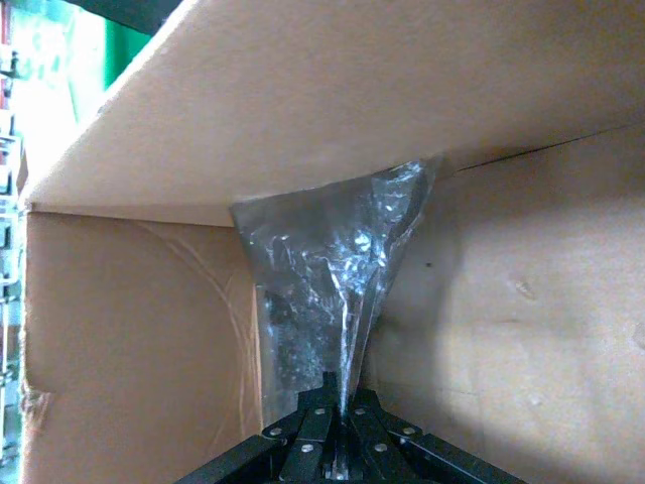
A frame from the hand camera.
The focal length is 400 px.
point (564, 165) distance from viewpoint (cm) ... 17
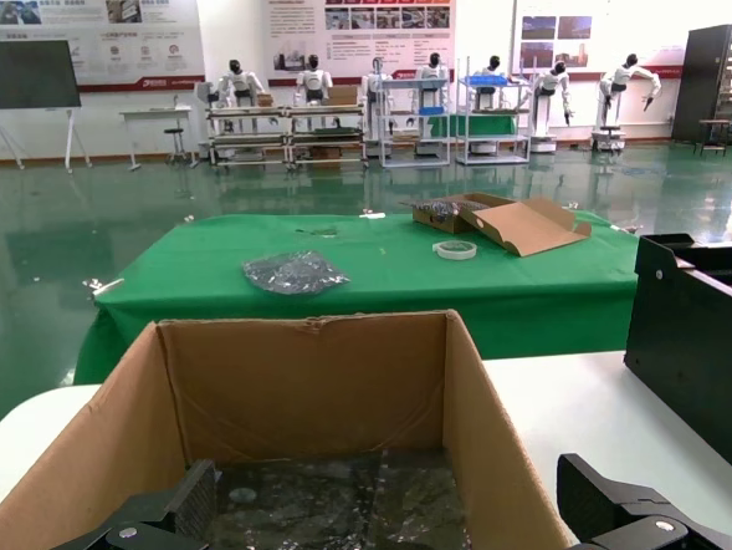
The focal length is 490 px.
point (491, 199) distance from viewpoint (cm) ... 137
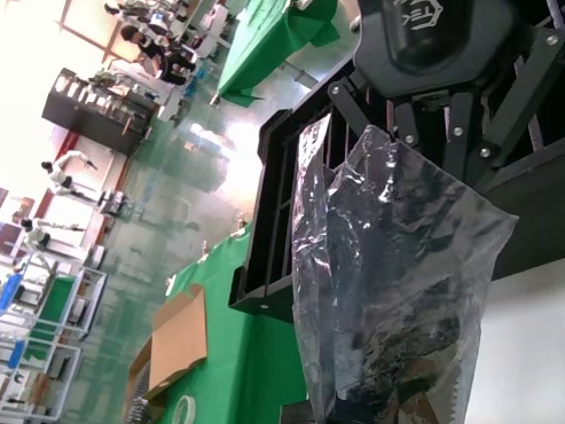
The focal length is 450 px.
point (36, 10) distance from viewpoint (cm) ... 742
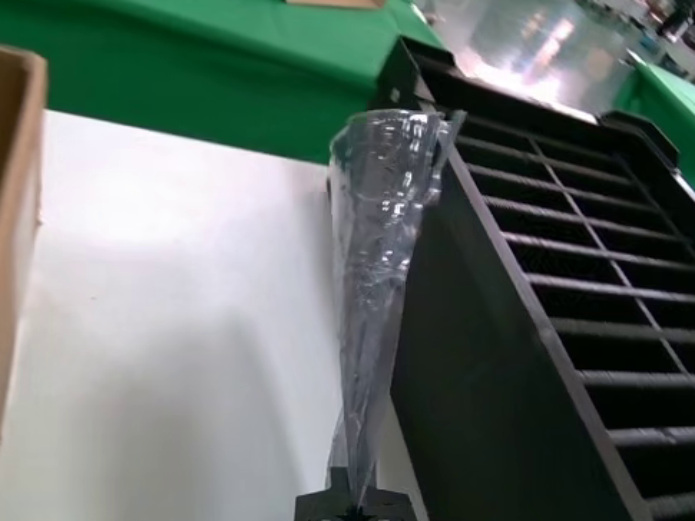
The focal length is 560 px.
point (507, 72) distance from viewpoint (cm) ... 342
